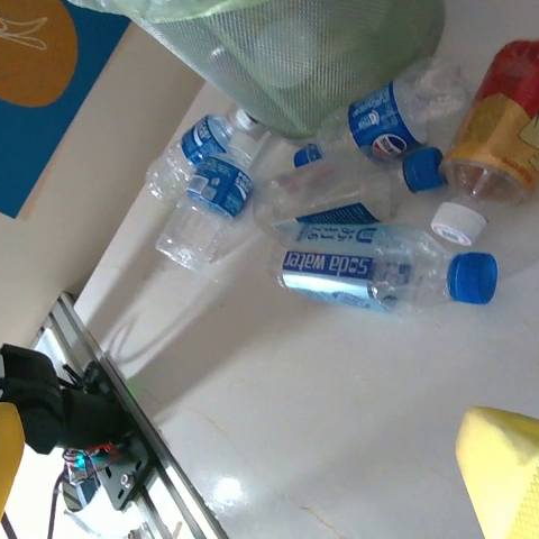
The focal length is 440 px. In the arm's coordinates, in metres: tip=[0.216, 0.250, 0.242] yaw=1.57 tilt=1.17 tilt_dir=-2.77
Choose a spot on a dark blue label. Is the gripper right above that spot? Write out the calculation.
Dark blue label: at (378, 129)
Spot straight below the gripper: (512, 500)
Error right in the image ≈ -0.008 m
Error up in the image ≈ 0.259 m
Image right, in the arm's axes = (cos(yaw), sin(yaw)) = (cos(1.57), sin(1.57)) = (0.001, 1.000)
Image up, in the arm's axes = (-sin(yaw), cos(yaw)) = (-1.000, 0.001)
Move = error right × image right + error up × image up = -0.008 × (0.001, 1.000) + 0.259 × (-1.000, 0.001) = (-0.259, -0.008) m
New position = tip + move = (0.216, 0.250) + (-0.259, -0.008) = (-0.043, 0.242) m
Length of the move = √((-0.259)² + (-0.008)²) = 0.259 m
Lined up (within 0.02 m)? 0.259 ≥ 0.02, so no
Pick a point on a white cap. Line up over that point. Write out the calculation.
White cap: at (456, 224)
Spot straight below the gripper: (512, 500)
Error right in the image ≈ 0.023 m (measured in the arm's xy plane; from this camera angle, the point appears left of the landing spot)
Error up in the image ≈ 0.155 m
Image right, in the arm's axes = (cos(yaw), sin(yaw)) = (cos(1.57), sin(1.57)) = (0.001, 1.000)
Image up, in the arm's axes = (-sin(yaw), cos(yaw)) = (-1.000, 0.001)
Move = error right × image right + error up × image up = 0.023 × (0.001, 1.000) + 0.155 × (-1.000, 0.001) = (-0.155, 0.023) m
New position = tip + move = (0.216, 0.250) + (-0.155, 0.023) = (0.061, 0.273) m
Length of the move = √((-0.155)² + 0.023²) = 0.157 m
Lined up before moving (within 0.02 m)? 0.157 ≥ 0.02, so no
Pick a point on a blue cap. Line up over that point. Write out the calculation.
Blue cap: at (474, 270)
Spot straight below the gripper: (512, 500)
Error right in the image ≈ 0.025 m (measured in the arm's xy plane; from this camera angle, the point appears left of the landing spot)
Error up in the image ≈ 0.118 m
Image right, in the arm's axes = (cos(yaw), sin(yaw)) = (cos(1.57), sin(1.57)) = (0.001, 1.000)
Image up, in the arm's axes = (-sin(yaw), cos(yaw)) = (-1.000, 0.001)
Move = error right × image right + error up × image up = 0.025 × (0.001, 1.000) + 0.118 × (-1.000, 0.001) = (-0.118, 0.025) m
New position = tip + move = (0.216, 0.250) + (-0.118, 0.025) = (0.098, 0.275) m
Length of the move = √((-0.118)² + 0.025²) = 0.121 m
Lined up before moving (within 0.02 m)? 0.121 ≥ 0.02, so no
